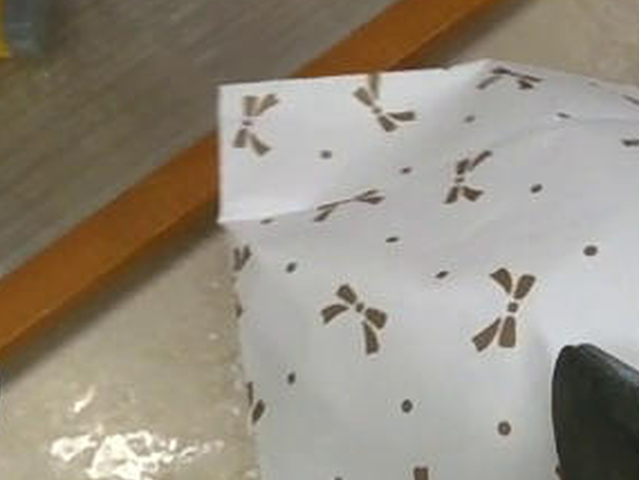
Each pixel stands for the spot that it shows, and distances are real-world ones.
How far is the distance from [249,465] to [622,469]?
203 mm

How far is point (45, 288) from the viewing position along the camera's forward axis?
0.974ft

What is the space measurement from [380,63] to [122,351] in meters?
0.128

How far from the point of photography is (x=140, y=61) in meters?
0.345

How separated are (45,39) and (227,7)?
0.218 ft

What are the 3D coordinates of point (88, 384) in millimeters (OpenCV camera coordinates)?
(-74, 46, 311)

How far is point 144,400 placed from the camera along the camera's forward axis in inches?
12.24

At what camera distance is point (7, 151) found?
1.089 feet

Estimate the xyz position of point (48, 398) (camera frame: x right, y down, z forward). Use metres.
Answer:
(-0.087, 0.050, 0.309)

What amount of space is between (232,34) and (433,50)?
7.3 cm

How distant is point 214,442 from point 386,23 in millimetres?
152

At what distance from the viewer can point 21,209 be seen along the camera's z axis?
32.7 centimetres

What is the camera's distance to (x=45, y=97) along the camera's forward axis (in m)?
0.338

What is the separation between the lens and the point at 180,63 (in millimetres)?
345

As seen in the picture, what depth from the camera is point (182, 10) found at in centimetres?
35.2

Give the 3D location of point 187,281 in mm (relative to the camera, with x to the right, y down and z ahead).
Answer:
(-44, 14, 324)

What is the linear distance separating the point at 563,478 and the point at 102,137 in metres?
0.231

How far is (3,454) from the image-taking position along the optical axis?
0.996 ft
